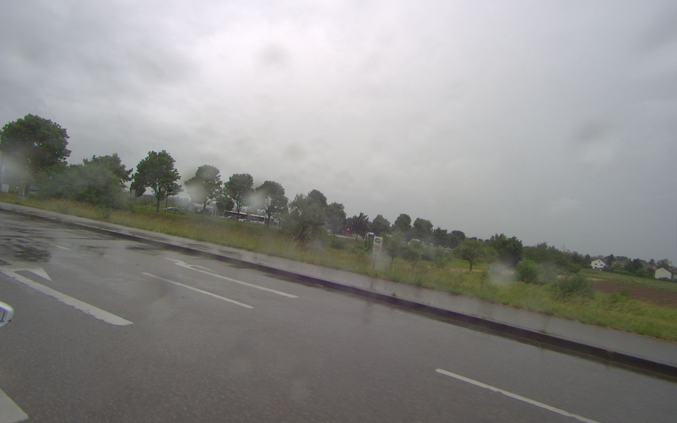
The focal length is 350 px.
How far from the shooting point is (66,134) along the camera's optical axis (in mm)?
43636

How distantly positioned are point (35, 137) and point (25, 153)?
2217mm

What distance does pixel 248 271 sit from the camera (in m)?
9.46

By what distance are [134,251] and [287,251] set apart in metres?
5.07

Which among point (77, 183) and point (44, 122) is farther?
point (44, 122)

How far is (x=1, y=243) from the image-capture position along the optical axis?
326 inches

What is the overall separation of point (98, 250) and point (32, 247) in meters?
1.37

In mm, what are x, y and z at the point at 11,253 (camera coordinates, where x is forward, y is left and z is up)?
(7316, 6906, -652)

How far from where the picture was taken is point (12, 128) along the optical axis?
40638 mm

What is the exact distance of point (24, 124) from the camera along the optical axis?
41.1m

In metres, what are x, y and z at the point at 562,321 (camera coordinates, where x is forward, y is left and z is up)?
(7.84, -5.02, -2.17)

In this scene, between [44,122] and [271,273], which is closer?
[271,273]

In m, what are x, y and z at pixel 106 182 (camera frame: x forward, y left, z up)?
(40.82, 27.38, 4.41)

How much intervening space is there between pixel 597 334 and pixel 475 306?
232 centimetres

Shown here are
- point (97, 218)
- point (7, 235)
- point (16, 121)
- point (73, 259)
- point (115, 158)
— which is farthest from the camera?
point (115, 158)

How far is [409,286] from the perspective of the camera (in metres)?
9.69

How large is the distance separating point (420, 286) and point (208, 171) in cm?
6130

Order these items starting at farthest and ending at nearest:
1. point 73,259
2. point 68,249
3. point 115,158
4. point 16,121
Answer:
point 115,158 > point 16,121 > point 68,249 > point 73,259

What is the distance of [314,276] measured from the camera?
9272mm

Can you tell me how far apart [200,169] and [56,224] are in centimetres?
5240

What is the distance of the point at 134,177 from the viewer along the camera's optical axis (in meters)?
56.3

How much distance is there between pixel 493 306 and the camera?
8541 millimetres

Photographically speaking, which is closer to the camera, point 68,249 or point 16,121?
point 68,249
